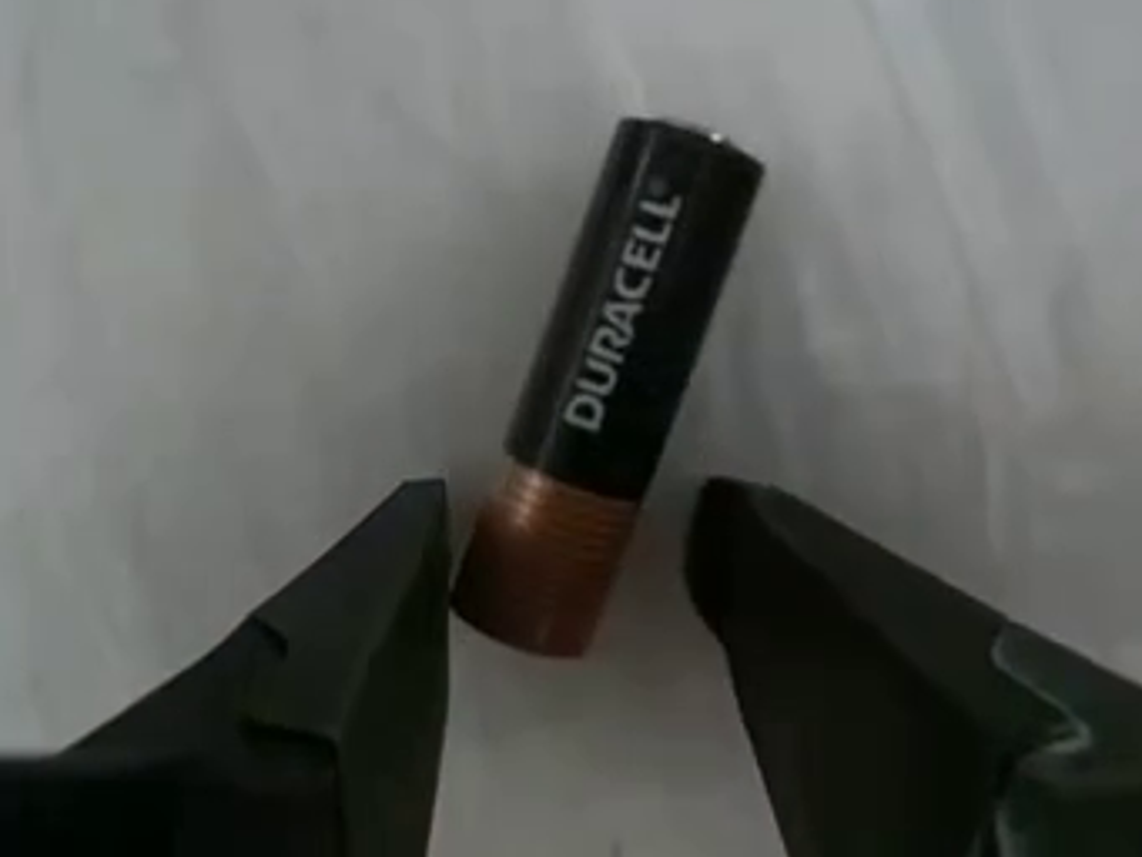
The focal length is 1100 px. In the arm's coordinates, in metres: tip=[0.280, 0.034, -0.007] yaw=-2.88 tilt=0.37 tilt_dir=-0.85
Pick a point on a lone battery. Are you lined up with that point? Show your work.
Lone battery: pixel (604, 383)
Where the gripper would land: (600, 549)
Error right in the picture ≈ 0.001 m
Error up in the picture ≈ 0.017 m
Picture right, in the arm's axes = (cos(yaw), sin(yaw)) = (cos(-2.88), sin(-2.88)) = (-0.966, -0.259)
Picture up, in the arm's axes = (-sin(yaw), cos(yaw)) = (0.259, -0.966)
Move = error right × picture right + error up × picture up = 0.001 × (-0.966, -0.259) + 0.017 × (0.259, -0.966) = (0.003, -0.017) m
New position = tip + move = (0.280, 0.034) + (0.003, -0.017) = (0.283, 0.017) m
Length of the move = √(0.003² + (-0.017)²) = 0.017 m
Lined up (within 0.02 m)? 0.017 < 0.02, so yes
